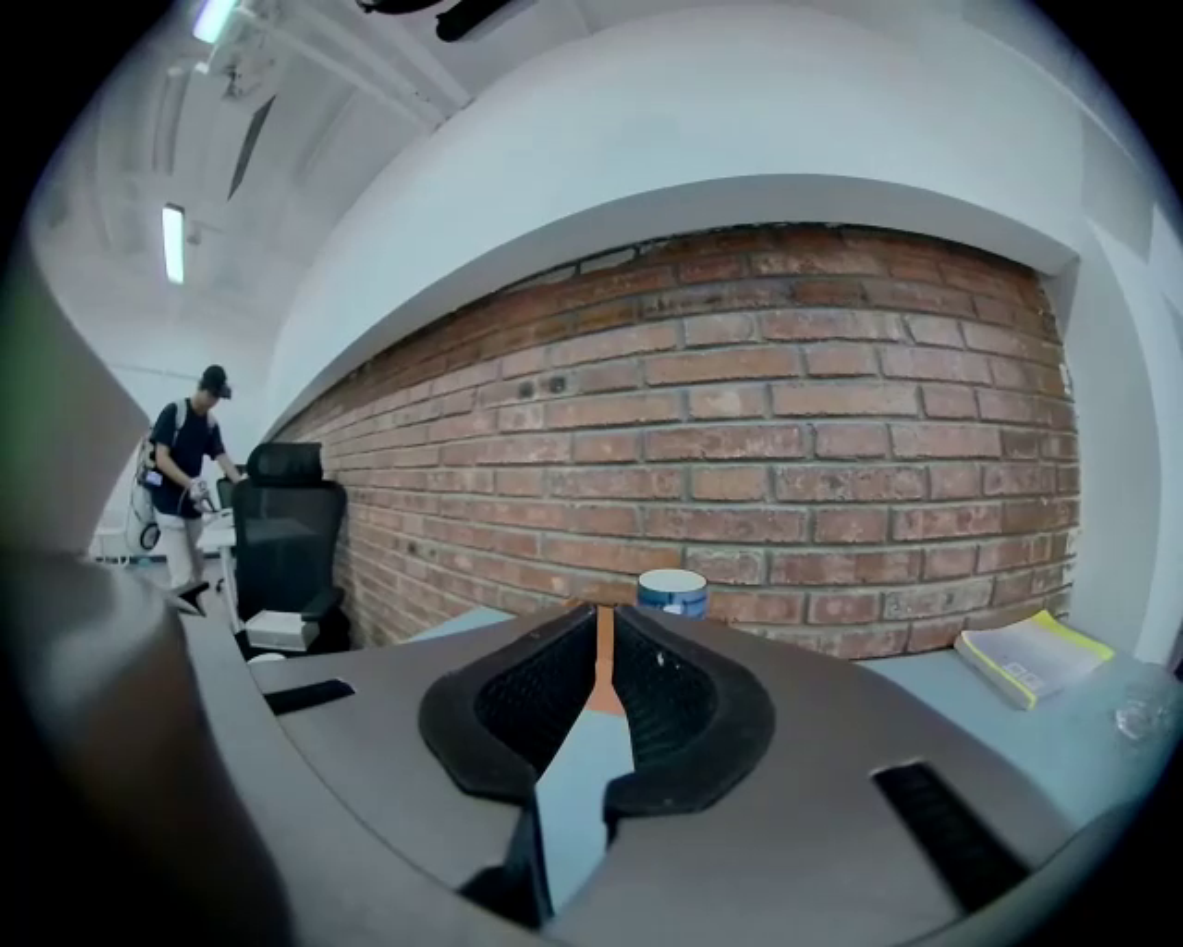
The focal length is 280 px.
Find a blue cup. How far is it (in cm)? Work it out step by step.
Position in the image: (671, 590)
Endpoints: (638, 593), (707, 593)
Size in the image = 707 - 638 = 69 px
Real size ~ 6.9 cm
Depth = focal length * real size / size in the image = 280 * 6.9 / 69 = 28.0 cm
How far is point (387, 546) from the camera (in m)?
0.703
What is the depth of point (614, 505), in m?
0.434
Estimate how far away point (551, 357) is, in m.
0.489
